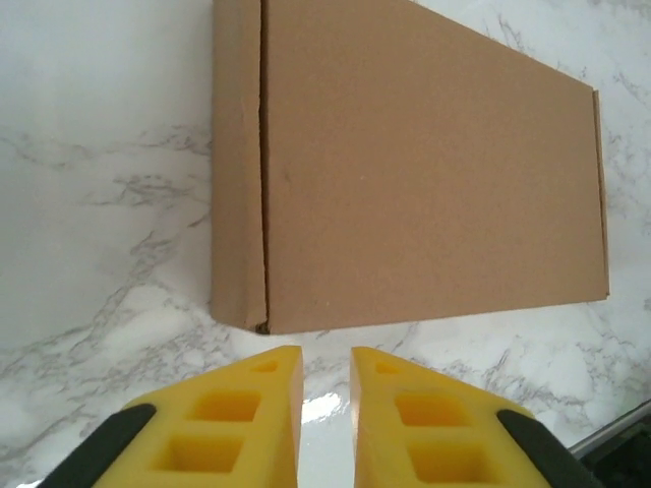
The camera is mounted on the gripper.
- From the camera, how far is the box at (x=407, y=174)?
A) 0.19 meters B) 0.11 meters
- A)
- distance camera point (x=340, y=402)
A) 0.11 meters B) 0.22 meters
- B)
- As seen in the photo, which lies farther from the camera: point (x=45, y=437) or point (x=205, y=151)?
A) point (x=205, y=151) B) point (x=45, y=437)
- A)
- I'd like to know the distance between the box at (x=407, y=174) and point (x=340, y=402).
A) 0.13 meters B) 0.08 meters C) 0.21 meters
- A)
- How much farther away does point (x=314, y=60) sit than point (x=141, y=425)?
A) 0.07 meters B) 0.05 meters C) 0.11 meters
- C)
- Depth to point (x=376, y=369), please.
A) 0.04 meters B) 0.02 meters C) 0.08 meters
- C)
